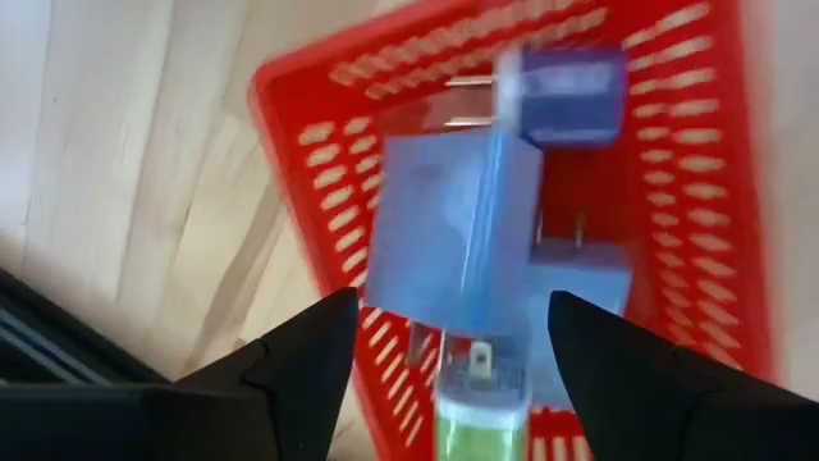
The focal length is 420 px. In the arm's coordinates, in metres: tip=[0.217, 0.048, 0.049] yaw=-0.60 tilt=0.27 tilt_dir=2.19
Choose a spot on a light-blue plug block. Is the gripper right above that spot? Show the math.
Light-blue plug block: at (451, 247)
Where the gripper would land: (451, 307)
Gap right in the picture ≈ -0.001 m
Gap up in the picture ≈ 0.016 m
Picture right, in the arm's axes = (cos(yaw), sin(yaw)) = (cos(-0.60), sin(-0.60)) = (0.825, -0.565)
Picture up, in the arm's axes = (-sin(yaw), cos(yaw)) = (0.565, 0.825)
Move = gap right × picture right + gap up × picture up = -0.001 × (0.825, -0.565) + 0.016 × (0.565, 0.825) = (0.008, 0.014) m
New position = tip + move = (0.217, 0.048) + (0.008, 0.014) = (0.225, 0.062) m
Length of the move = √(0.008² + 0.014²) = 0.016 m
Lined up (within 0.02 m)? 0.016 < 0.02, so yes
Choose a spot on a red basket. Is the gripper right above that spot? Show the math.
Red basket: at (660, 190)
Where the gripper would land: (451, 307)
Gap right in the picture ≈ 0.058 m
Gap up in the picture ≈ 0.027 m
Picture right, in the arm's axes = (cos(yaw), sin(yaw)) = (cos(-0.60), sin(-0.60)) = (0.825, -0.565)
Picture up, in the arm's axes = (-sin(yaw), cos(yaw)) = (0.565, 0.825)
Move = gap right × picture right + gap up × picture up = 0.058 × (0.825, -0.565) + 0.027 × (0.565, 0.825) = (0.063, -0.010) m
New position = tip + move = (0.217, 0.048) + (0.063, -0.010) = (0.280, 0.038) m
Length of the move = √(0.063² + (-0.010)²) = 0.064 m
Lined up (within 0.02 m)? 0.064 ≥ 0.02, so no
